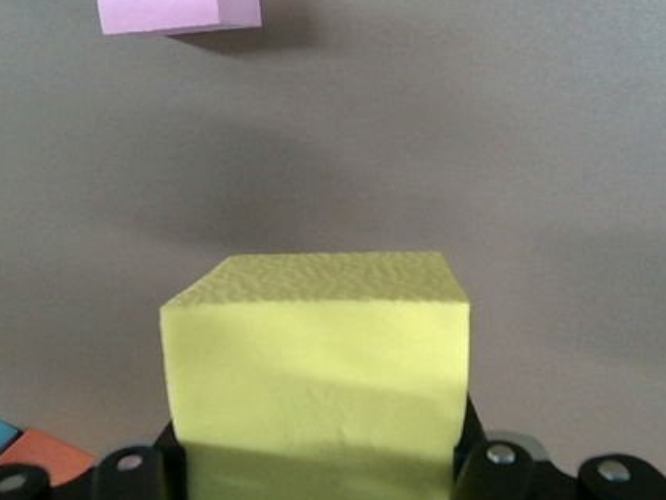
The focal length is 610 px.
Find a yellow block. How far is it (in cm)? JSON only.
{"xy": [318, 365], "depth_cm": 11.1}
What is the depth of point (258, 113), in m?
0.342
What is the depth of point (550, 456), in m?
0.357
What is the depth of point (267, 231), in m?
0.356
